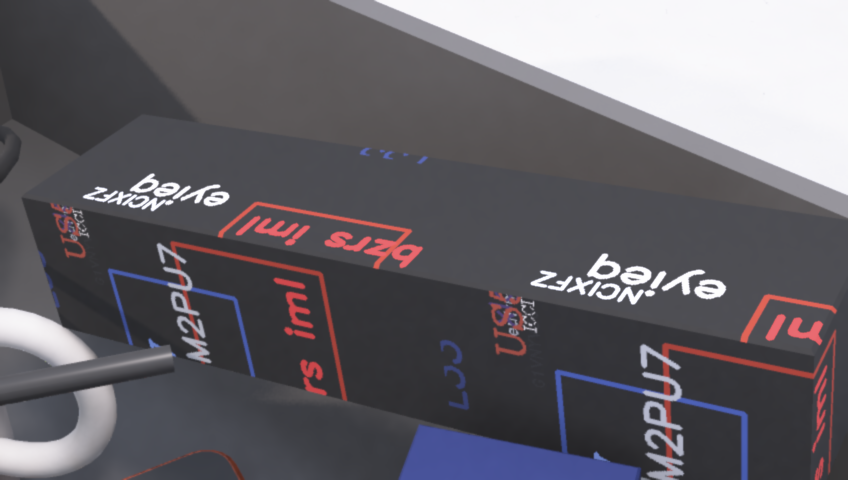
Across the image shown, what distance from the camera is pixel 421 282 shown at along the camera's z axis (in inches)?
10.60

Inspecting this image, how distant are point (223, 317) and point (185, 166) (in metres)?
0.041

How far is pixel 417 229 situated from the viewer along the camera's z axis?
28.4cm

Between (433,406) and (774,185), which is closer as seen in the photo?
(433,406)

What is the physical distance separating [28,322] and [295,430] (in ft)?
0.342

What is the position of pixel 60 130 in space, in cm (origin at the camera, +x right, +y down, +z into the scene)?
(-14.0, -4.2, 51.2)

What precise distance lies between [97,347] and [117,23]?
0.359ft

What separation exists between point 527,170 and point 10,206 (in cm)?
21.8

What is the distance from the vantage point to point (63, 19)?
0.469 metres

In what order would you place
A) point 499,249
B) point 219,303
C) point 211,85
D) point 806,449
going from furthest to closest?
point 211,85 > point 219,303 > point 499,249 > point 806,449

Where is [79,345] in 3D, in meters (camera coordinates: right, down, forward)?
(-0.088, 0.027, 0.342)

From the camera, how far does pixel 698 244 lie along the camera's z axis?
26.5 centimetres

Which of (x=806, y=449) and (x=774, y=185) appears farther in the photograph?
(x=774, y=185)

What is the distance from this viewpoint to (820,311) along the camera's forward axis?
0.789 feet

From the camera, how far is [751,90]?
22.02 inches

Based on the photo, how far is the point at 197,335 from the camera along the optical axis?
31.5 centimetres

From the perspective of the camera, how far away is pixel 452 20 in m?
0.596

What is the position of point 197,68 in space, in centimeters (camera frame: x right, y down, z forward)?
(-7.4, -5.6, 43.6)

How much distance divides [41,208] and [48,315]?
0.136 m

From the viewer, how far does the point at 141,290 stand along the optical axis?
317 mm

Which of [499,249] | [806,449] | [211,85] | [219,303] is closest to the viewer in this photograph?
[806,449]

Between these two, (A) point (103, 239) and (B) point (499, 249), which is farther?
(A) point (103, 239)

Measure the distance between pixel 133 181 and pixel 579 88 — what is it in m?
0.117
